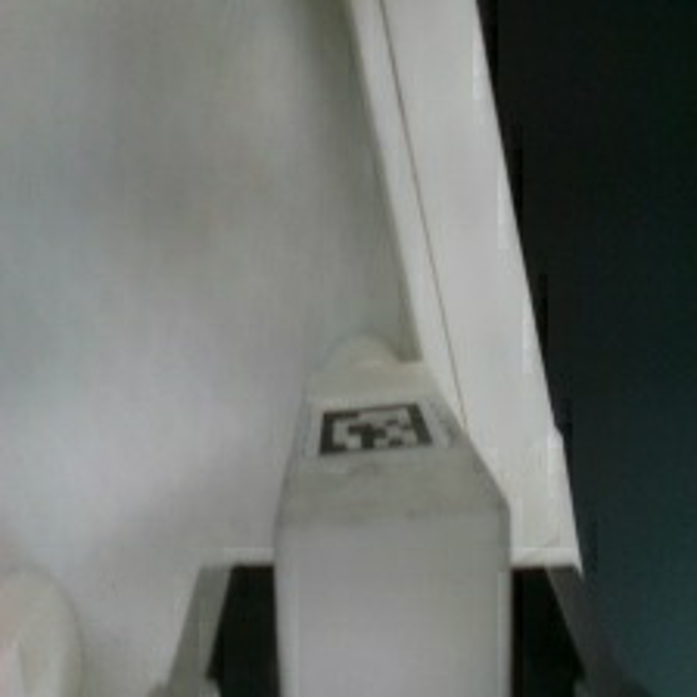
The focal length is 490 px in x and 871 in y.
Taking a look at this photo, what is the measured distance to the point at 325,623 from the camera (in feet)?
0.205

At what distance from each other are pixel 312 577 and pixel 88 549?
0.422 ft

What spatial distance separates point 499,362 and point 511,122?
0.150 feet

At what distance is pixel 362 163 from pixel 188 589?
0.095m

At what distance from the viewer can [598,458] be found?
153 mm

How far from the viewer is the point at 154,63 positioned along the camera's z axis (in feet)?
0.473

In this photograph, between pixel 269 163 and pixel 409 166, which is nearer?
pixel 409 166

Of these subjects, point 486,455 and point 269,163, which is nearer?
point 486,455

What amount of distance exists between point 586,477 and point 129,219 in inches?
5.81

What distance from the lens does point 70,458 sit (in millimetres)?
157

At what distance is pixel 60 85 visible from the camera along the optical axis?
5.73 inches

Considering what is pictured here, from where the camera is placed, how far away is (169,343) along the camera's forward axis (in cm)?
15.2

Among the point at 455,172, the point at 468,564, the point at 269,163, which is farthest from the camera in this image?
the point at 269,163

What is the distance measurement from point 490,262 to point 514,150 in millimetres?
35

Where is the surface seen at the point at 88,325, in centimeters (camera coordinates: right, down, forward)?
(-8.2, -0.3, 15.3)

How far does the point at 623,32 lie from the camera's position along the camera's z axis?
142 mm

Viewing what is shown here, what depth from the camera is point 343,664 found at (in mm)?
63

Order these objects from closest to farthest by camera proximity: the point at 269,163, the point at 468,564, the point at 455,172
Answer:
the point at 468,564 < the point at 455,172 < the point at 269,163

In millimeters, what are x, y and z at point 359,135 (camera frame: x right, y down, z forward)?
(2, -34, 144)

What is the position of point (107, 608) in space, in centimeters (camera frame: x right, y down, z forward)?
(-8.1, 4.9, 16.2)

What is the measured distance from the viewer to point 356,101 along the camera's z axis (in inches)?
5.63

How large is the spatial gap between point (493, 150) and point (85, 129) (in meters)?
0.117
